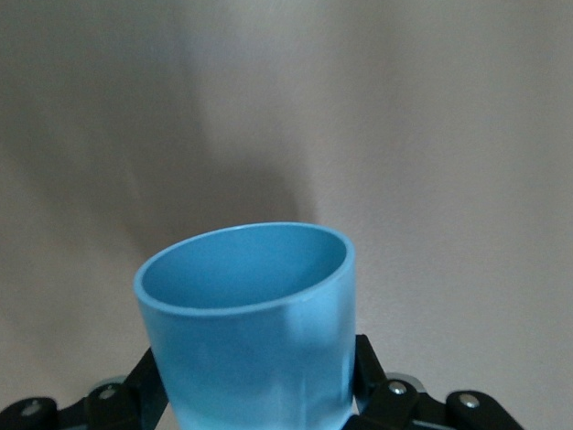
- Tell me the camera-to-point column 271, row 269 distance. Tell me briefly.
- Estimated at 16.2 cm.
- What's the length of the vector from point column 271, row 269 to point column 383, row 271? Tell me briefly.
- roughly 8.6 cm
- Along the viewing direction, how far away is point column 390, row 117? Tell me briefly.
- Roughly 20.7 cm from the viewpoint.
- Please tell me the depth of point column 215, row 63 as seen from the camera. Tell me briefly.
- 19.2 cm from the camera.
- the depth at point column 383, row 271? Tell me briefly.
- About 21.6 cm from the camera.
